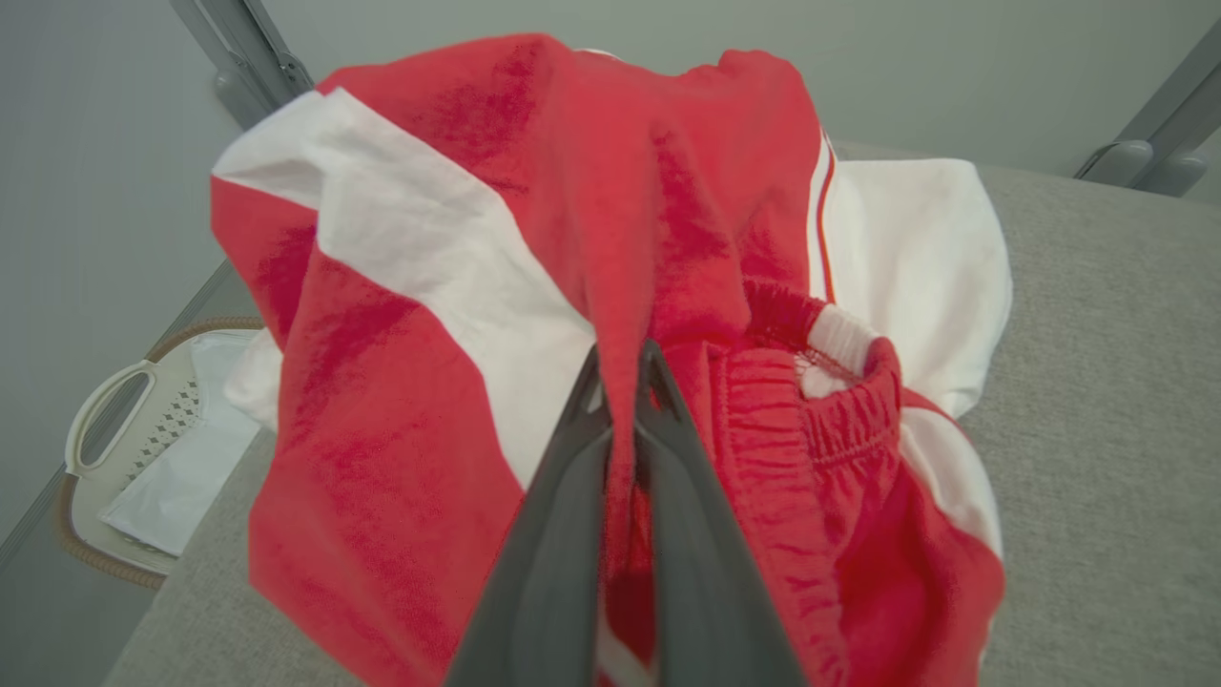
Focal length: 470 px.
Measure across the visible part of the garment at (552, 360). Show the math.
True size ≈ 23.9 cm
Edge pixels: (246, 361), (986, 359)
Size in pixels = √((986 − 246)² + (361 − 359)²) = 740 px
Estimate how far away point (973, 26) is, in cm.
38.4
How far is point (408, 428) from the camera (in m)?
0.12
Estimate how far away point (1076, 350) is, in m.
0.16
